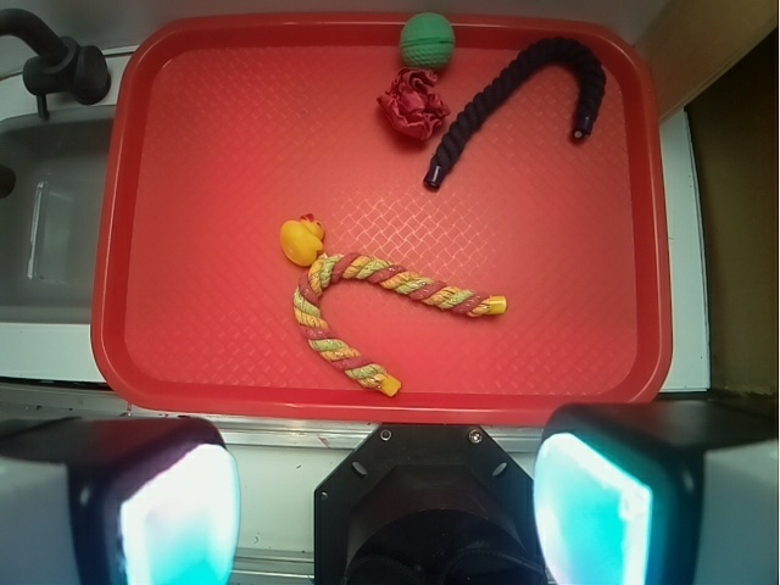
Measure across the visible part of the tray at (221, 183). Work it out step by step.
Physical size ≈ 41.7 cm
Opposite edges: (104, 212), (664, 224)
Size in pixels = √((664 - 104)² + (224 - 212)²) = 560 px
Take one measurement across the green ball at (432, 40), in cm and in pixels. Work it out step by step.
Physical size ≈ 4.2 cm
Opposite edges: (400, 40), (455, 40)
Size in pixels = 455 - 400 = 55 px
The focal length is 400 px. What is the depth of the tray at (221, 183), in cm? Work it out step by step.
Depth = focal length · physical size / size in pixels = 400 · 41.7 / 560 = 29.8 cm
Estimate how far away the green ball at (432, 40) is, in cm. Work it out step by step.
Depth = focal length · physical size / size in pixels = 400 · 4.2 / 55 = 30.5 cm
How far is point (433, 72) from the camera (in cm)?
30.6
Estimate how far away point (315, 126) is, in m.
0.310
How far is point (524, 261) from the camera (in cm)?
29.7
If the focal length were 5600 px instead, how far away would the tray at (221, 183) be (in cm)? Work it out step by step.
Depth = focal length · physical size / size in pixels = 5600 · 41.7 / 560 = 417.0 cm
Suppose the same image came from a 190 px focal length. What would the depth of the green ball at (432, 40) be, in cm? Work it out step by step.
Depth = focal length · physical size / size in pixels = 190 · 4.2 / 55 = 14.5 cm
